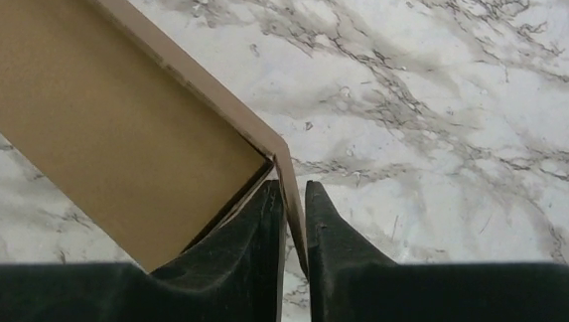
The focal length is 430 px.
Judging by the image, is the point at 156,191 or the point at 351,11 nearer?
the point at 156,191

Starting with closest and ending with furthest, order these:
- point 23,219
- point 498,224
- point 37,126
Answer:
point 37,126, point 23,219, point 498,224

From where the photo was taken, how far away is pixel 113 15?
16.0cm

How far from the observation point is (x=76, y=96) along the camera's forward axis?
163 millimetres

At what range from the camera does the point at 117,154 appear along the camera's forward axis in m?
0.164

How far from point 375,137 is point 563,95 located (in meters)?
0.195

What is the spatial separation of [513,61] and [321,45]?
0.615 ft

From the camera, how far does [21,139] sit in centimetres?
16.3

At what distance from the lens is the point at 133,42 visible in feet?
0.537

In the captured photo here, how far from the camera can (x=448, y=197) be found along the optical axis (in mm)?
368

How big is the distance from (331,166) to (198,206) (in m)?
0.209

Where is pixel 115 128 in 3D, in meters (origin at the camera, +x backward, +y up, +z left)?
(-0.163, 0.012, 0.062)

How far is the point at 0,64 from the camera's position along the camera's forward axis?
0.162m

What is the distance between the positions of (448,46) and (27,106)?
34.4 centimetres

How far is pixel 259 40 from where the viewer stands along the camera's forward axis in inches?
14.43

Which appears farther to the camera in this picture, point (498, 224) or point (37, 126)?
point (498, 224)

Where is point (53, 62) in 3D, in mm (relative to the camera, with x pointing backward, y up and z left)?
(-163, 37, 86)

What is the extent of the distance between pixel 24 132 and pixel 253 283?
129 mm

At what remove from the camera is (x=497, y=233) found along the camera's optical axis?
369mm

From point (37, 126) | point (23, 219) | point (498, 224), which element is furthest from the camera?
point (498, 224)

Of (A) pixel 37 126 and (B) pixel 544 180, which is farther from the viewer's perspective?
(B) pixel 544 180

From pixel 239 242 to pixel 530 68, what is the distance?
40.3cm

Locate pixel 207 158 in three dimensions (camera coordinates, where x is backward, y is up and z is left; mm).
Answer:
(-164, 1, 29)
